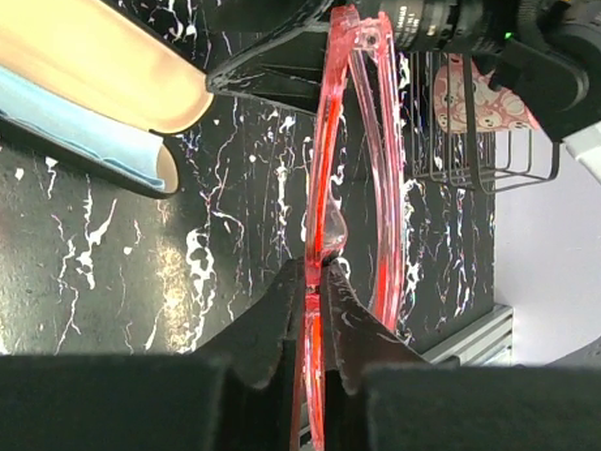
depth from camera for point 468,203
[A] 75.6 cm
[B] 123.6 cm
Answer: [A] 75.6 cm
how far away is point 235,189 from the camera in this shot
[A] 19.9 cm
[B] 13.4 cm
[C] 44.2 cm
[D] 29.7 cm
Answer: [C] 44.2 cm
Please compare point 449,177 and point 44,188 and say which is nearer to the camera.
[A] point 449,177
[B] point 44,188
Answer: [B] point 44,188
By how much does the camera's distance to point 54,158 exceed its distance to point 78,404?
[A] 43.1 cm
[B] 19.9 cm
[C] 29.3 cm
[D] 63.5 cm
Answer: [C] 29.3 cm
